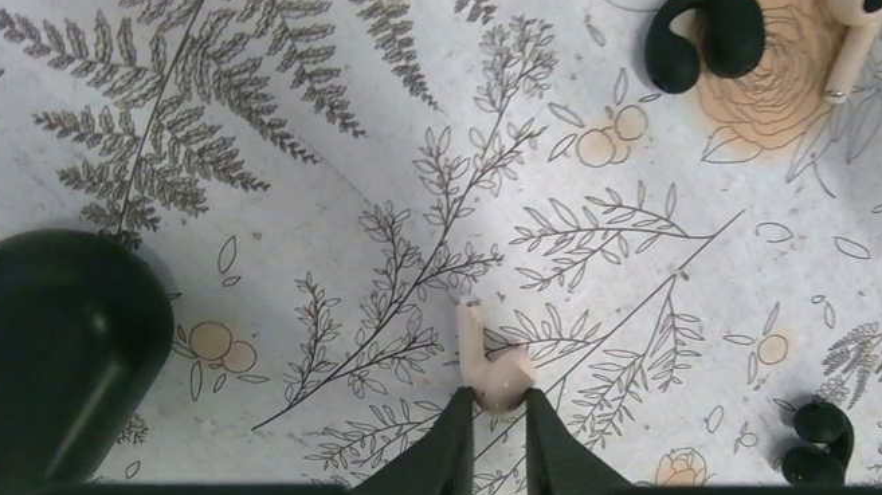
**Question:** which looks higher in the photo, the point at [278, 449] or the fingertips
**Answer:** the fingertips

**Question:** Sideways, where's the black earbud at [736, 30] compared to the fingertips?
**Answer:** 2.1in right

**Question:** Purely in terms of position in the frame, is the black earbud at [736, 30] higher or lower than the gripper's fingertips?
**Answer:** higher

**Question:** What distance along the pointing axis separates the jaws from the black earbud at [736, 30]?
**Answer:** 2.0in

